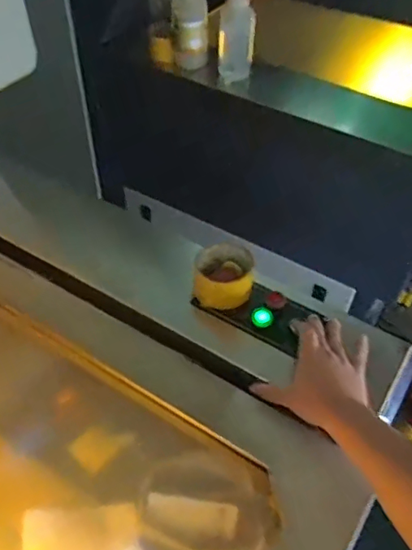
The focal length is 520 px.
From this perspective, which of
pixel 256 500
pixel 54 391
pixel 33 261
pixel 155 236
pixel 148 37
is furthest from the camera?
pixel 155 236

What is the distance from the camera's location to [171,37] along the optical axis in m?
1.187

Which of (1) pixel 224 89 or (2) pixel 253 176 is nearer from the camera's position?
(1) pixel 224 89

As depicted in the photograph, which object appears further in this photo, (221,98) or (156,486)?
(221,98)

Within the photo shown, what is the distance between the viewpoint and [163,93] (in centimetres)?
130.6

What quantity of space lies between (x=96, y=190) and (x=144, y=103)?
314 mm

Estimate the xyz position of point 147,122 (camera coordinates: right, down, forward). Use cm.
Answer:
(-15.2, -39.3, 137.5)

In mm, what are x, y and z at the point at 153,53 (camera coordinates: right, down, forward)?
(-122, -508, 1233)

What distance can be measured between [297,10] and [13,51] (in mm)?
1451

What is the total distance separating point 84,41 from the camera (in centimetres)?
128.6

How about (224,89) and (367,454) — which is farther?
(224,89)

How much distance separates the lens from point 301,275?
1.350 m

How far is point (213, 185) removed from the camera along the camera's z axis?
1.391m

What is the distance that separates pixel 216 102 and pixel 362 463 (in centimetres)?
94.2

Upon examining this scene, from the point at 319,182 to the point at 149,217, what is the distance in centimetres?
53.5

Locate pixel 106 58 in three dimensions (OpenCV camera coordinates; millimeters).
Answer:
(-242, -525, 1297)

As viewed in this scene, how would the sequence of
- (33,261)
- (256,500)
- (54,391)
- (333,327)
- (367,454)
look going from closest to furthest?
(367,454) → (256,500) → (333,327) → (33,261) → (54,391)

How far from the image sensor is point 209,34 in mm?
1139

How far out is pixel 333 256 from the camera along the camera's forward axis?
131.0 centimetres

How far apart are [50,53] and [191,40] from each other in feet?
1.250

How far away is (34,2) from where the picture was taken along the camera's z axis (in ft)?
4.053

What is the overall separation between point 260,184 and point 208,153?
0.516 ft

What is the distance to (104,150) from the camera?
1456mm
